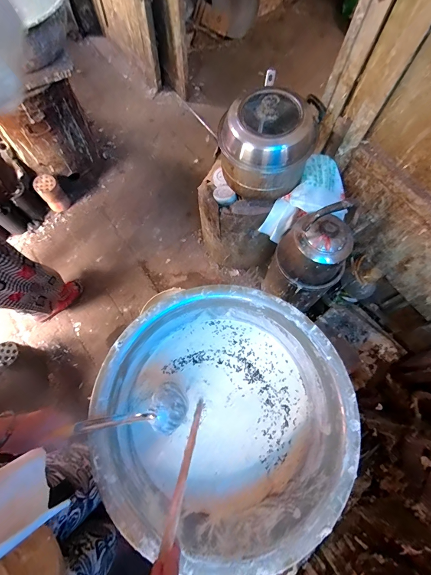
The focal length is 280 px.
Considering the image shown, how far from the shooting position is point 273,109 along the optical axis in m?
0.76

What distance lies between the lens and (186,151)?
67.88 inches

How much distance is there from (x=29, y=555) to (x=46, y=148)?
4.547 feet

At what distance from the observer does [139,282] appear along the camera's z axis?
132.2 centimetres

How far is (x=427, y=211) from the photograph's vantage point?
0.80 meters

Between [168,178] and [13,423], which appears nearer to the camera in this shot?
[13,423]

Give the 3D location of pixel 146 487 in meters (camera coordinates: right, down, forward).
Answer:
(-0.139, 0.400, 0.567)

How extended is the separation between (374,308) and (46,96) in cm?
157.7

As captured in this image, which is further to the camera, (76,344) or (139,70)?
(139,70)

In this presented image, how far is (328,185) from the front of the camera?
3.119ft

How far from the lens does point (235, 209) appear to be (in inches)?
37.30

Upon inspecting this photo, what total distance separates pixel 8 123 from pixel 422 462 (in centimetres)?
180.1

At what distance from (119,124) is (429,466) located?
2.08 m

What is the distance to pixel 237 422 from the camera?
25.67 inches

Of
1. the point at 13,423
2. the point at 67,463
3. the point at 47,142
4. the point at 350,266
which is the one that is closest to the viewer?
the point at 13,423

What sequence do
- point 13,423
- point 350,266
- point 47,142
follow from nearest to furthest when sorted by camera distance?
point 13,423 < point 350,266 < point 47,142

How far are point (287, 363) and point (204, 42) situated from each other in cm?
233.8

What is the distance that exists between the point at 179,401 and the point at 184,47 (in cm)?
186.4

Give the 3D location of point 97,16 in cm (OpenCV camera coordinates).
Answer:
(-84.3, -193.2, 201.8)

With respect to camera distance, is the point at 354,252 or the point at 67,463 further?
the point at 354,252

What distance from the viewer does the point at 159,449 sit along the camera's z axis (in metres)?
0.62

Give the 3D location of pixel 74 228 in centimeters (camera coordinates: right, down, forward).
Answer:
(-71.0, -29.9, 142.7)

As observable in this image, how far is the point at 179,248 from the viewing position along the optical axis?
4.629 ft
